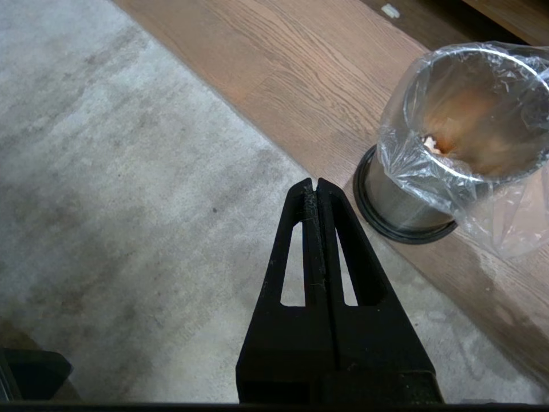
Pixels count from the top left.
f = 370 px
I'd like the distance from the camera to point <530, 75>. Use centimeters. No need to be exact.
Estimated at 49 cm.

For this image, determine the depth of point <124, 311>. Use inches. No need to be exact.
The depth is 29 in.

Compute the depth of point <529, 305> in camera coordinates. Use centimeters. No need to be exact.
Somewhere near 69 cm.

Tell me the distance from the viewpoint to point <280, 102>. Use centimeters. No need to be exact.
I'd say 86 cm.

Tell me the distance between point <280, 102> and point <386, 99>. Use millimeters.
Just about 244 mm.

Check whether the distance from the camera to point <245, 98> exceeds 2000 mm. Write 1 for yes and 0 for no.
0

